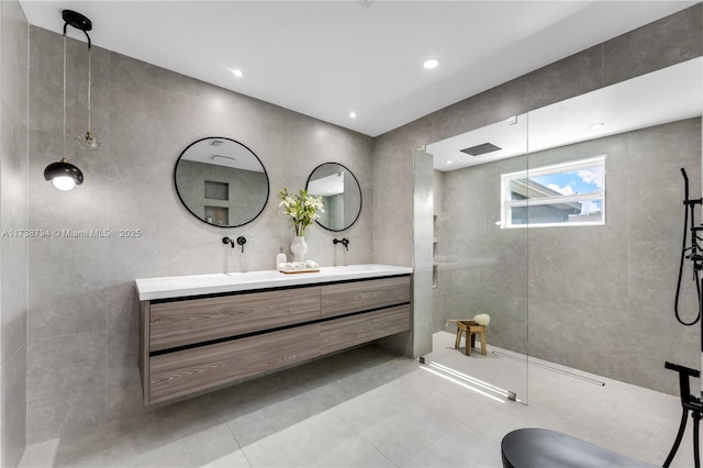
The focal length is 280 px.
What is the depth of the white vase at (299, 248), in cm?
276.2
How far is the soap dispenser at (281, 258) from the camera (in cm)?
268.8
